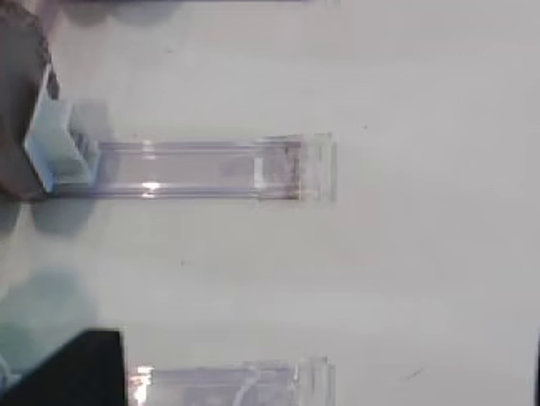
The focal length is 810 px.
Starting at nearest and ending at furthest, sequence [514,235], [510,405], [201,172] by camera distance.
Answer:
1. [510,405]
2. [514,235]
3. [201,172]

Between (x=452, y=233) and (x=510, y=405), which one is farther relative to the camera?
(x=452, y=233)

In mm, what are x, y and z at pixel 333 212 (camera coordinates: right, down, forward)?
(31, 4, 390)

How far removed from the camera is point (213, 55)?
46.0 cm

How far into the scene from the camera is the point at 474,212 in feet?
1.261

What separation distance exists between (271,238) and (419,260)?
7.0 cm

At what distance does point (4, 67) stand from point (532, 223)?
0.247 metres

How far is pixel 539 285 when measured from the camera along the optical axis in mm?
357

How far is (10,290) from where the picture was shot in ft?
1.233

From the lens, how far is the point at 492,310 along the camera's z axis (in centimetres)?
35.1

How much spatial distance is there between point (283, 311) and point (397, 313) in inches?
2.00

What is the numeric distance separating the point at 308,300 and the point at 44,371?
26.1 cm

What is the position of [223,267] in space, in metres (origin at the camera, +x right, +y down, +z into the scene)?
(-0.021, 0.029, 0.375)

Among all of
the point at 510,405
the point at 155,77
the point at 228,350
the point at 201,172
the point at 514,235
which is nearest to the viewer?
the point at 510,405

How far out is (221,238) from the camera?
0.385 m

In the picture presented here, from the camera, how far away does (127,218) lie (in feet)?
1.298

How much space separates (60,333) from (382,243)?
0.489 ft

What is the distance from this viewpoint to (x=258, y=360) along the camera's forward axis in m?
0.345

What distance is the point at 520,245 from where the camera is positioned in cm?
37.1

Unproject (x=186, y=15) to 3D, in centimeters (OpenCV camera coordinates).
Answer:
(-4.8, -10.9, 48.2)

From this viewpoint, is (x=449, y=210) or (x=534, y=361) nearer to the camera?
(x=534, y=361)
